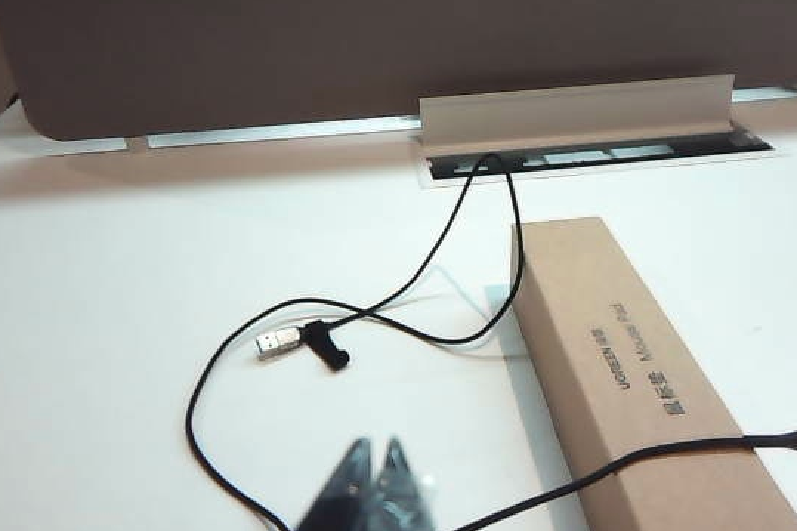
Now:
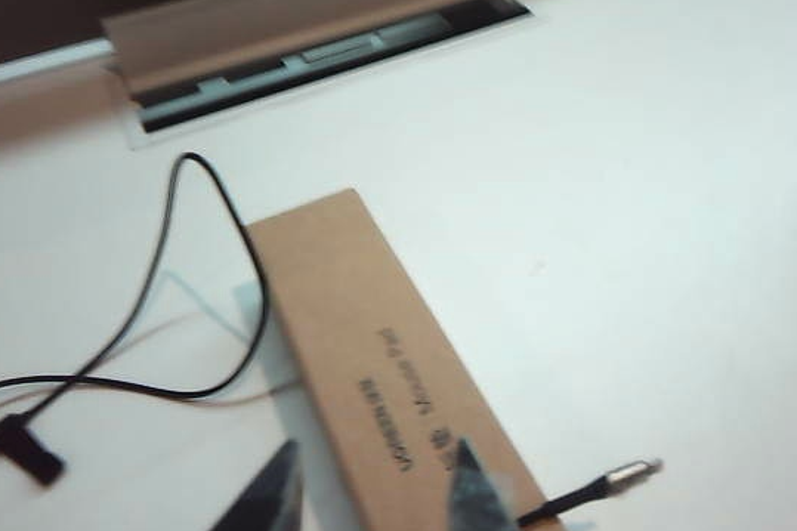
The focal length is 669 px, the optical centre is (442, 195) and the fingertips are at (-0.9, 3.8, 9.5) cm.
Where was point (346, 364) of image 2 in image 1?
[582, 317]
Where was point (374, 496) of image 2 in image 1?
[597, 397]
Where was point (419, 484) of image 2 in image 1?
[635, 399]
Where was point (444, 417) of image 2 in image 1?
[660, 366]
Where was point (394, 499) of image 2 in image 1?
[613, 403]
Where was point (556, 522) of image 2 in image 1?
[752, 453]
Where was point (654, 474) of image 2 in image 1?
out of view
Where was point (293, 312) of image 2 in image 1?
[543, 278]
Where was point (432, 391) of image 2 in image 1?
[652, 348]
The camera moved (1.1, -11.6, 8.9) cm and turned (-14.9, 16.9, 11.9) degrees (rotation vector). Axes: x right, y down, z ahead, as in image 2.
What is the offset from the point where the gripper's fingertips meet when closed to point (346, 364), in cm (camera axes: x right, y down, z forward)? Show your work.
Same point in image 1: (582, 317)
Lens distortion: small
With the camera's turn undone = (582, 317) rotated by (14.9, -16.9, -11.9) degrees = (386, 131)
Disparity in y = 131 − 364 = -233 px
Pixels from centre = 131 − 195 = -64 px
Depth = (focal length × move down − pixels from centre × move ahead) / disparity = (669 × (-11.6) − (-64) × 8.9) / (-233) = (-7760.4 − (-569.6)) / (-233) = -7190.8 / (-233) = 30.9 cm
Right of the camera = (x − centre x) × depth / focal length = (346 − 442) × 30.9 / 669 = -4.4 cm
Down from the camera = (y − centre y) × depth / focal length = (364 − 195) × 30.9 / 669 = 7.8 cm
From the fingertips = (right, down, depth) − fingertips = (-4.4, 7.8, 30.9) − (-0.9, 3.8, 9.5) = (-3.5, 4.0, 21.4) cm
Would closing now pinch that exact spot? no
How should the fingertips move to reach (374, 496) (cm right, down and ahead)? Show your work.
Same point in image 1: (597, 397)
Lens distortion: small
With the camera's turn undone = (597, 397) rotated by (14.9, -16.9, -11.9) degrees = (413, 200)
Disparity in y = 200 − 496 = -296 px
Pixels from centre = 200 − 195 = 5 px
Depth = (focal length × move down − pixels from centre × move ahead) / disparity = (669 × (-11.6) − 5 × 8.9) / (-296) = (-7760.4 − 44.5) / (-296) = -7804.9 / (-296) = 26.4 cm
Right of the camera = (x − centre x) × depth / focal length = (374 − 442) × 26.4 / 669 = -2.7 cm
Down from the camera = (y − centre y) × depth / focal length = (496 − 195) × 26.4 / 669 = 11.9 cm
From the fingertips = (right, down, depth) − fingertips = (-2.7, 11.9, 26.4) − (-0.9, 3.8, 9.5) = (-1.8, 8.1, 16.9) cm
Would closing now pinch that exact spot? no
